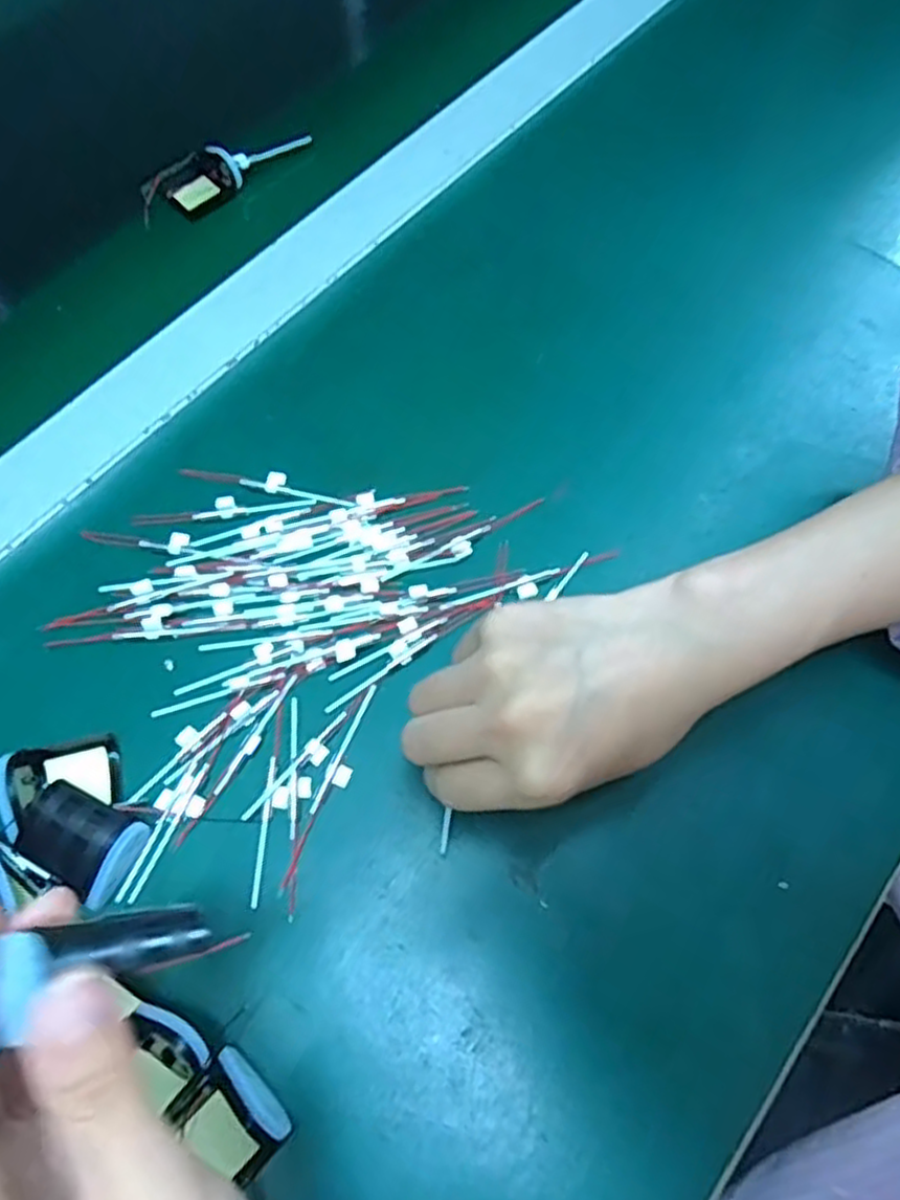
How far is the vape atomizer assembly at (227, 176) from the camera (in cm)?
48.7
